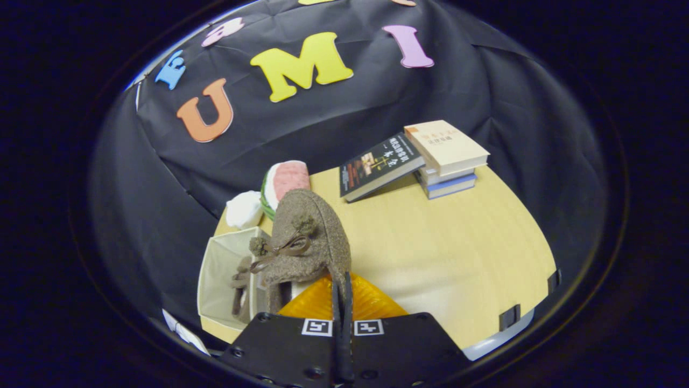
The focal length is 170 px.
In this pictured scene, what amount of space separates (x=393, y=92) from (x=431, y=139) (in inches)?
13.36

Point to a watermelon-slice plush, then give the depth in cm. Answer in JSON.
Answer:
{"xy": [285, 180], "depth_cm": 50.4}

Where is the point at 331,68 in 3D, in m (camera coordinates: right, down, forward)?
(-0.071, -0.574, 0.488)

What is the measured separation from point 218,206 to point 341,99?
1.004 m

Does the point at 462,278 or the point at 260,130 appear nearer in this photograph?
the point at 462,278

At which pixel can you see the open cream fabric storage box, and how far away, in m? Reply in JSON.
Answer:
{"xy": [215, 275], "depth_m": 0.295}

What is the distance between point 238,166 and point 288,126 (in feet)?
1.161

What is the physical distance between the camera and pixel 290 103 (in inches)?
22.74

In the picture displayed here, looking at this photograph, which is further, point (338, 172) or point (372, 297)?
point (338, 172)

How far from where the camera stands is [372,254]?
1.275ft

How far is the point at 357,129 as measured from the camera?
0.701 m

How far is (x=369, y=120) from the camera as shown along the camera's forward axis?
0.679m

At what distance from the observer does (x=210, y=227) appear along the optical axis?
2.826 feet

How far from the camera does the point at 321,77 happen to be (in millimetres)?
515

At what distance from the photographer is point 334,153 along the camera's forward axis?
77.0 centimetres

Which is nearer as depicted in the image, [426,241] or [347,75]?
[426,241]

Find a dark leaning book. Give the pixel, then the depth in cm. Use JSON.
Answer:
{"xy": [379, 164], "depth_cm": 49.6}

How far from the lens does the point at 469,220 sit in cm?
36.9

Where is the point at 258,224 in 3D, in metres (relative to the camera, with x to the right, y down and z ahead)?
(-0.333, 0.117, 0.567)

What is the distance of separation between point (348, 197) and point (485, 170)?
0.498 meters
